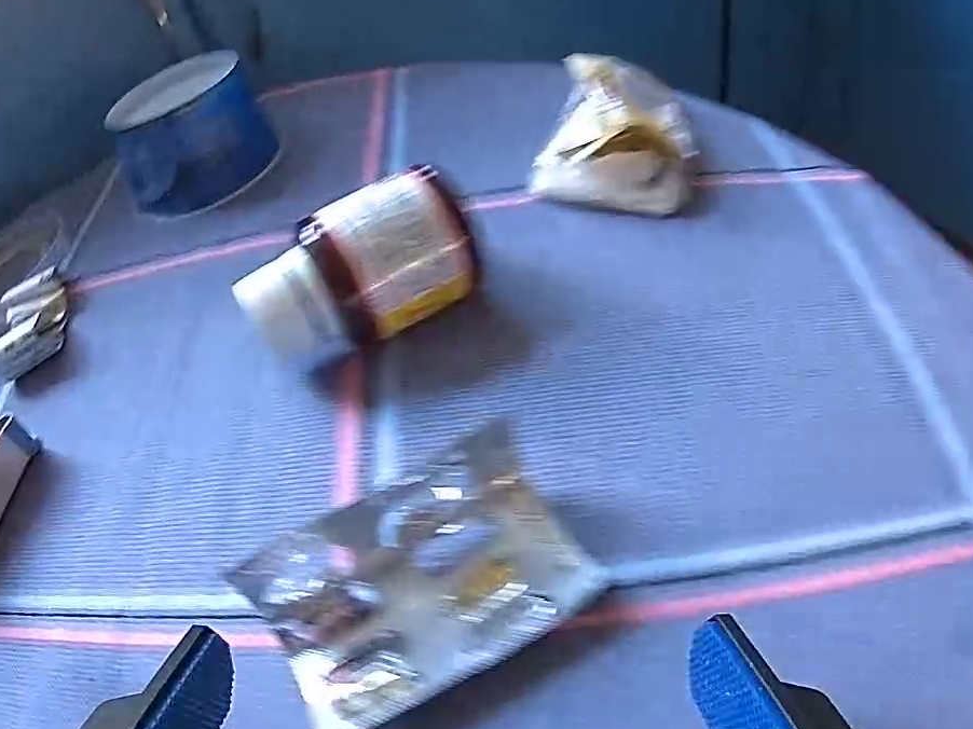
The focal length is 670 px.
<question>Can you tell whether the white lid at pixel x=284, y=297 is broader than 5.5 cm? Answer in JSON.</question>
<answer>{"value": false}</answer>
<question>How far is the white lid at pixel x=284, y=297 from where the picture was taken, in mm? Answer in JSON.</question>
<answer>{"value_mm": 177}</answer>
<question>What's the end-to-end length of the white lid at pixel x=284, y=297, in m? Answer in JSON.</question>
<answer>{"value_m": 0.033}</answer>
